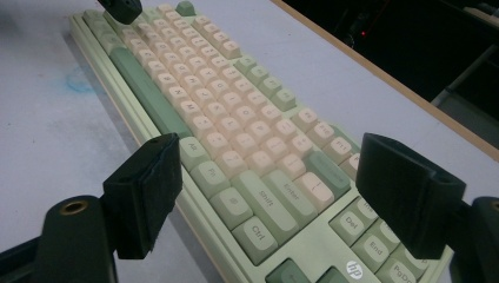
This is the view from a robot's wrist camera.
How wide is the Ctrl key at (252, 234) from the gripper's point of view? 1.7 cm
